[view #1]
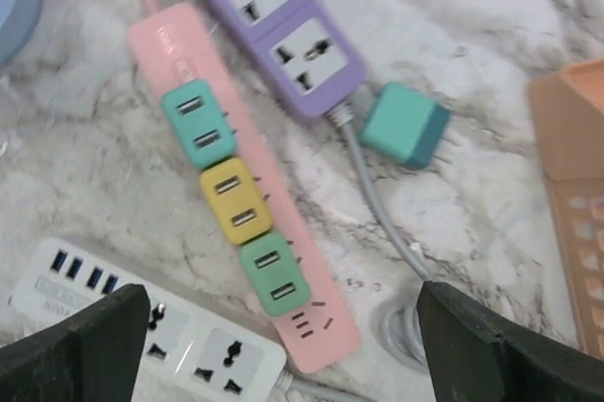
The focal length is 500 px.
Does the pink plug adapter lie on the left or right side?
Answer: Left
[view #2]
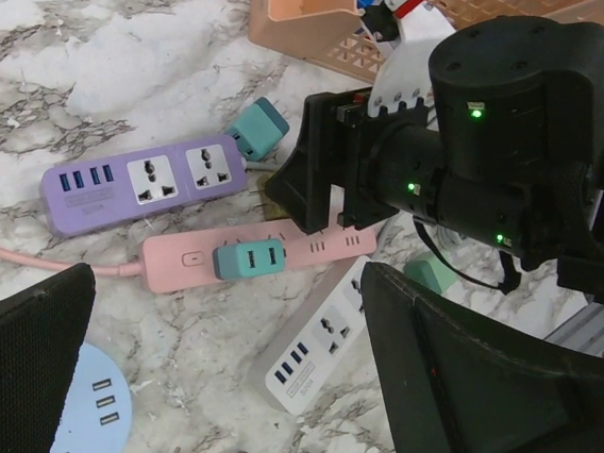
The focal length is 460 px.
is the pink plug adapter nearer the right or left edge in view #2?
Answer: Left
